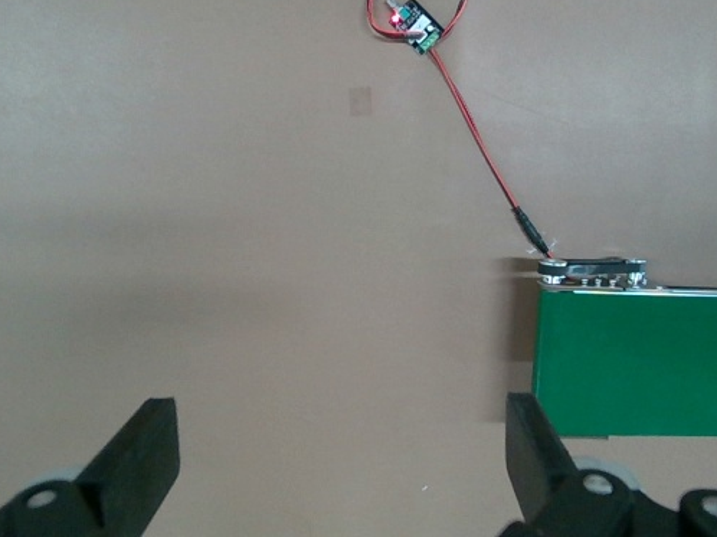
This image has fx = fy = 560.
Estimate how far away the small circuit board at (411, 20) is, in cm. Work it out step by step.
Real span: about 5.8 cm
Edge pixels: (395, 3), (434, 44)
Span in the image = sqrt((434 - 395)^2 + (44 - 3)^2) = 57 px
Distance from the camera = focal length * real span / span in the image = 560 * 5.8 / 57 = 57.0 cm
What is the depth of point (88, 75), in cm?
56.5
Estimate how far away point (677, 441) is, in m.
0.642
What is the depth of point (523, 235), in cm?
60.7
